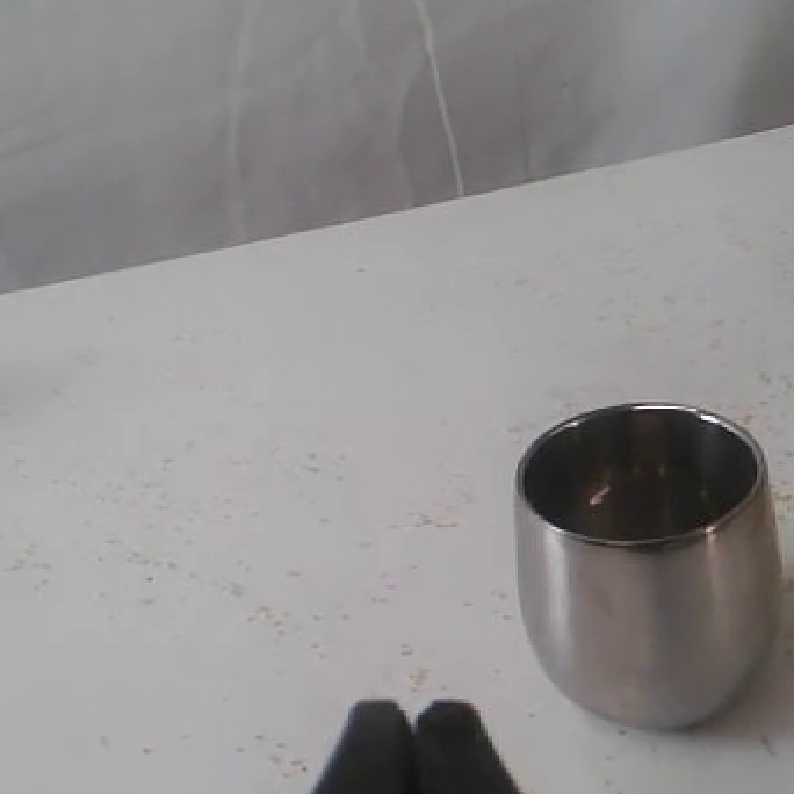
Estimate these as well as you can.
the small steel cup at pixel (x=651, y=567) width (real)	6.9 centimeters
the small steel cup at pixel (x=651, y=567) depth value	28.2 centimeters
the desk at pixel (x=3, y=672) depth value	39.7 centimeters
